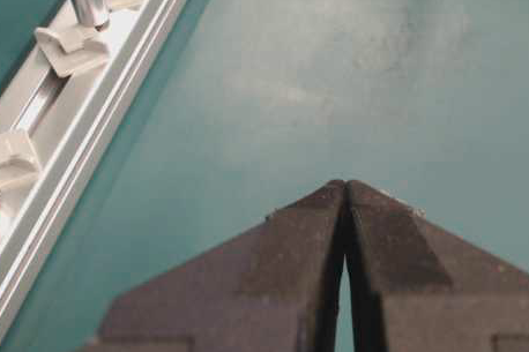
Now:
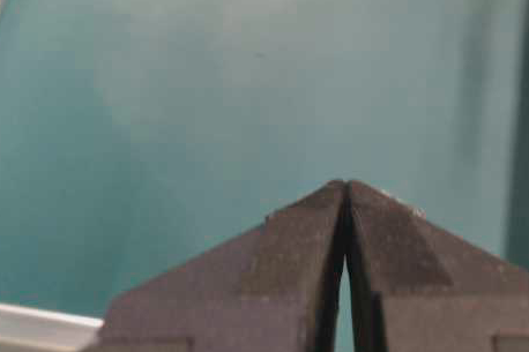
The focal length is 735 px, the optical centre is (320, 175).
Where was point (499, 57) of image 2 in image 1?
out of view
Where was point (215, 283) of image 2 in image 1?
on the gripper
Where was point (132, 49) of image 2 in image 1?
[247, 210]
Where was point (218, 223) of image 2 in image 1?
out of view
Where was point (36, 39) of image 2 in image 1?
[141, 190]
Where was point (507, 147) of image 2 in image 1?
out of view
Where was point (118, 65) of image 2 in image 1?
[230, 228]
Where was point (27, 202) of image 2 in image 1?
out of view
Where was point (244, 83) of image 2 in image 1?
hidden
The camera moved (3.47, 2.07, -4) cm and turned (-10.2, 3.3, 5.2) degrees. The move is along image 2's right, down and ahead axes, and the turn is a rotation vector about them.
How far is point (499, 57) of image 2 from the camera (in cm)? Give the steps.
Match in image 1: out of view, so can't triangulate
Depth ≈ 30.8 cm
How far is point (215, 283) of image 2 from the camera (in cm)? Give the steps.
Match in image 1: it moves with the camera, so can't triangulate
Depth ≈ 8.6 cm
